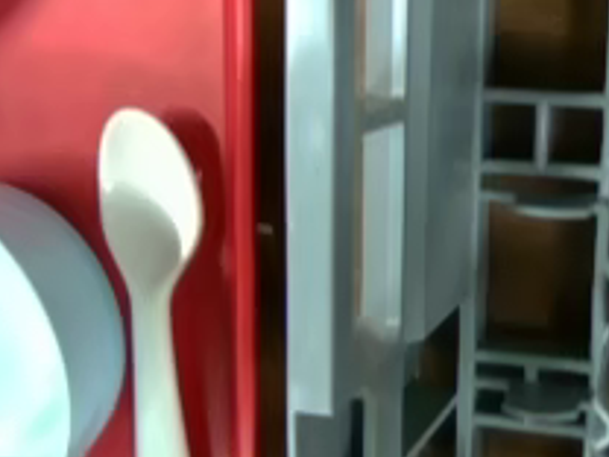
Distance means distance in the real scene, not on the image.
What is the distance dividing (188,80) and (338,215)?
12.9 cm

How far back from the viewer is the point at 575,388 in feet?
0.805

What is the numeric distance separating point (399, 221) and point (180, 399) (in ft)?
0.426

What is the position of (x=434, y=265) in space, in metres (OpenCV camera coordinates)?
(0.031, 0.009, 0.225)

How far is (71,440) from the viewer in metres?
0.288

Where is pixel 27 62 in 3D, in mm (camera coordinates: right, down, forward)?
(-82, -51, 308)

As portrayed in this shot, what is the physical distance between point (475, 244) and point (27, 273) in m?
0.123

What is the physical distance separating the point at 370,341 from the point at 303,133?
2.28 inches

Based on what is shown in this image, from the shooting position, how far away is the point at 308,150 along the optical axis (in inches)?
6.63

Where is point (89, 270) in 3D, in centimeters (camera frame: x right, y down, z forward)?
(-6.2, 1.2, 30.2)

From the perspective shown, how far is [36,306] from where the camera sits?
0.278 m

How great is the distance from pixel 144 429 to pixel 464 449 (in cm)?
10.4

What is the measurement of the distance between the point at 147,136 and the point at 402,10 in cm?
11.6

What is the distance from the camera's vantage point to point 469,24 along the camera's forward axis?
0.222 metres

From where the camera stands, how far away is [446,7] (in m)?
0.208

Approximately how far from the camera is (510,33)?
237mm

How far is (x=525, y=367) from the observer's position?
0.834 ft

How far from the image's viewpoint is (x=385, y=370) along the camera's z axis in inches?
8.16
